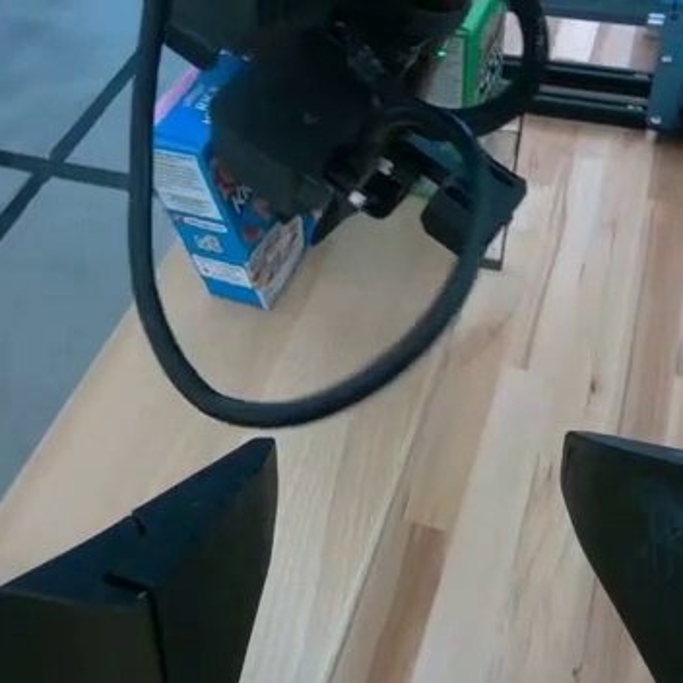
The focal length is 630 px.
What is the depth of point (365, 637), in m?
0.41
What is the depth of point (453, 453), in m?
0.48
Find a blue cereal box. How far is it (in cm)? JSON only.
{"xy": [247, 245], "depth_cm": 34.2}
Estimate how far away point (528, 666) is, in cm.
39.6
